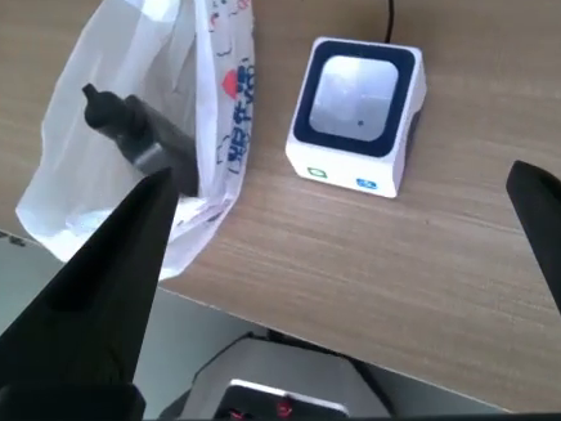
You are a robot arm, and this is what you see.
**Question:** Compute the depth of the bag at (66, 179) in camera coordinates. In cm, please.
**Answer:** Roughly 39.3 cm.

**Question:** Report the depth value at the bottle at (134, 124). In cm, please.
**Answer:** Depth: 33.5 cm.

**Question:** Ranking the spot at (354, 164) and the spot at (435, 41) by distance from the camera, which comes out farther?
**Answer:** The spot at (435, 41) lies farther out.

